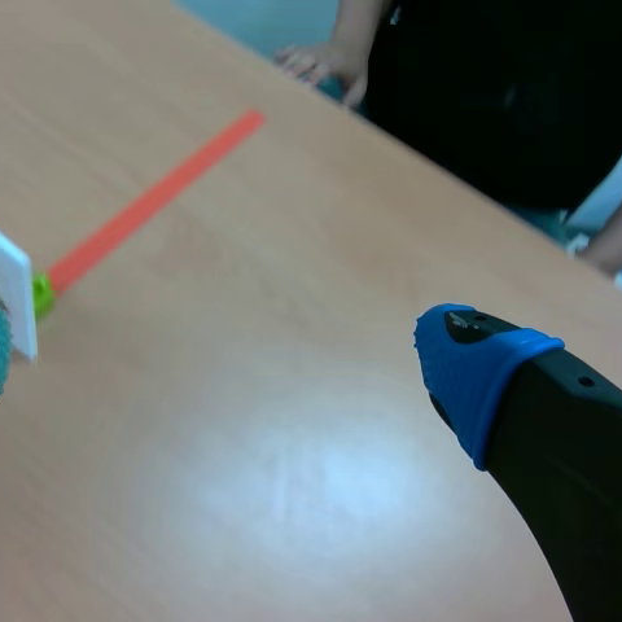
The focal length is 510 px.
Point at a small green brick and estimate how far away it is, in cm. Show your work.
Location: (43, 292)
Edge pixels: (42, 274), (45, 313)
Size in pixels = sqrt((45 - 42)^2 + (313 - 274)^2) = 39 px
Physical size ≈ 2.6 cm
Depth = focal length * physical size / size in pixels = 510 * 2.6 / 39 = 34.0 cm
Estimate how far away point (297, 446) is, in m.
0.34
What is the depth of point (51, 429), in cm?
30.0
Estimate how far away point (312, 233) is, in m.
0.45
